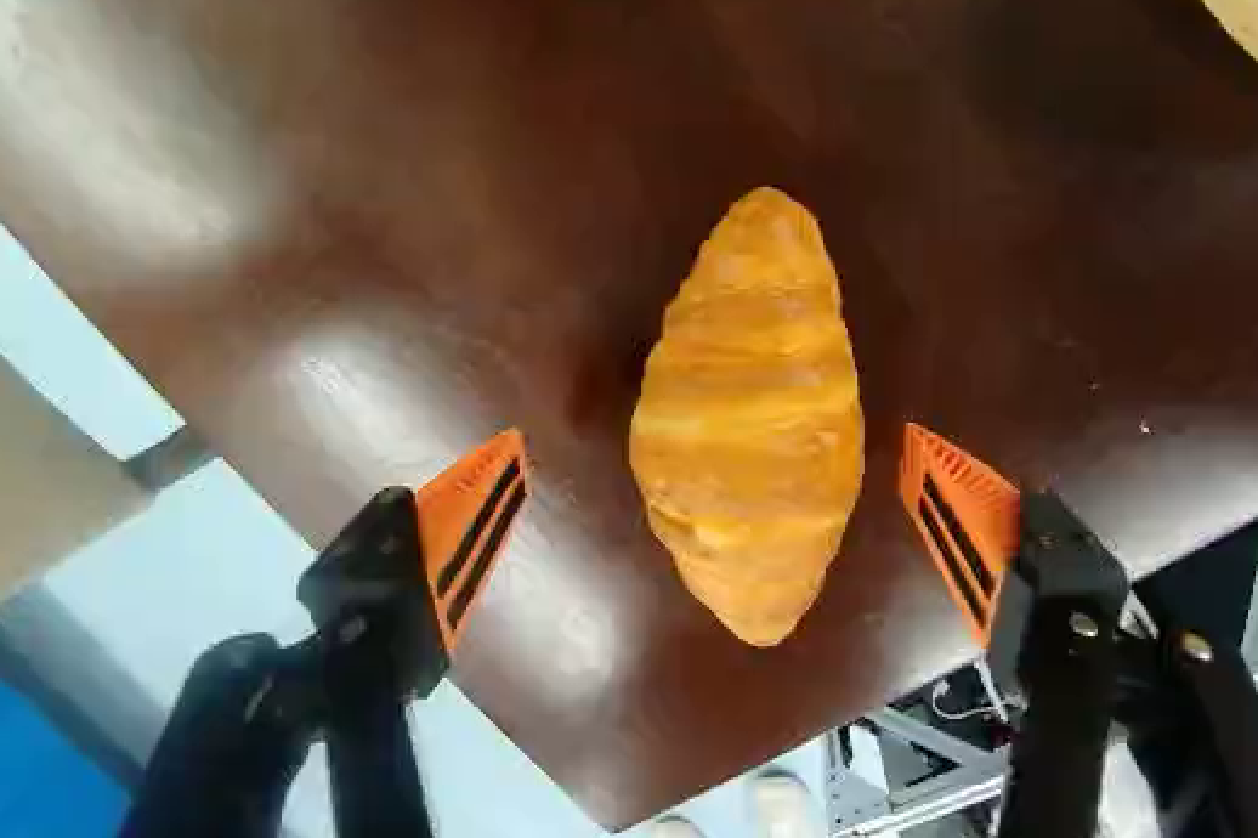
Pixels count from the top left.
### Can you estimate how long the croissant at pixel (746, 428) is? Report lengths in metres. Number only.
0.117

### Quick one: depth of the croissant at pixel (746, 428)? Report lengths in metres. Number only.
0.149

### Can the hand, opened 0.078 m, get around the croissant at pixel (746, 428)? Return a boolean.
true

